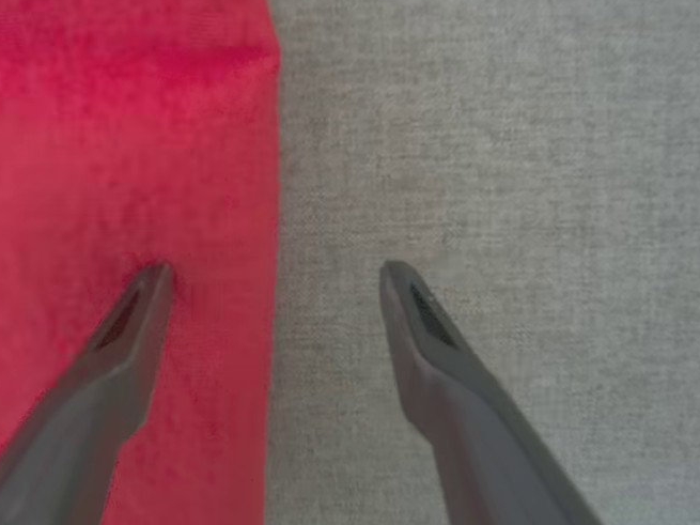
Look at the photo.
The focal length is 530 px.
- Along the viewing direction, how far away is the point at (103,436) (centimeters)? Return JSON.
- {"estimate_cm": 7.2}
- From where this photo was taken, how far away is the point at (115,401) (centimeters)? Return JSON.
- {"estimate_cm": 7.7}
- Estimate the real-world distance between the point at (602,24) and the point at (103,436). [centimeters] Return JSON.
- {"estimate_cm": 12.3}
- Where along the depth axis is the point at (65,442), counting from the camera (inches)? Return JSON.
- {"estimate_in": 2.6}
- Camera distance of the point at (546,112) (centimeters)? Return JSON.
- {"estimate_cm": 11.6}
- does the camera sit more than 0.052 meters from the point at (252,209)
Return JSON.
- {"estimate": true}
